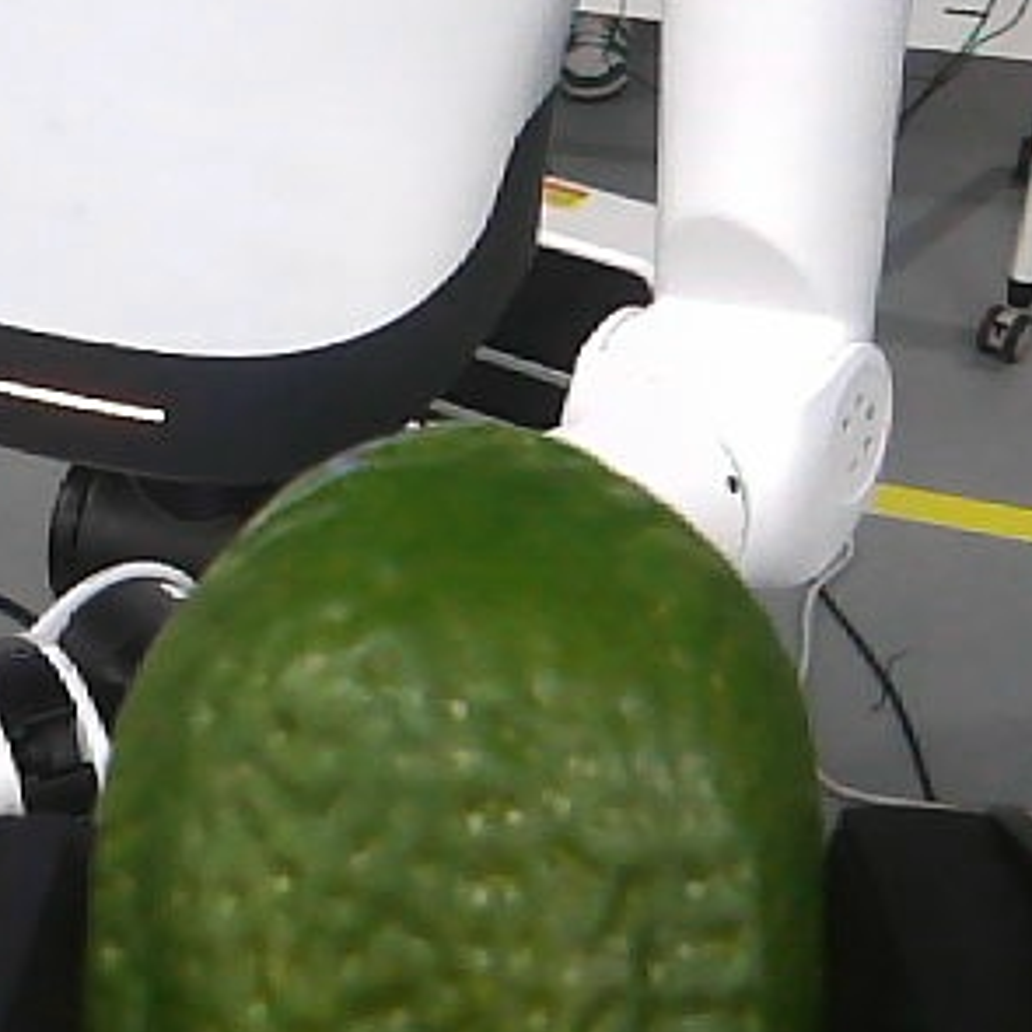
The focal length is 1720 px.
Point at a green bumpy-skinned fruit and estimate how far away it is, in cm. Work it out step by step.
Pixel: (453, 939)
Edges: (92, 897), (820, 897)
Size in the image = 820 - 92 = 728 px
Actual size ~ 4.4 cm
Distance = focal length * actual size / size in the image = 1720 * 4.4 / 728 = 10.4 cm
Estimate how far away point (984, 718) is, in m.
1.70
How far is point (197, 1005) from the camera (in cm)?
9.8
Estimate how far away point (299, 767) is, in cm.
9.9
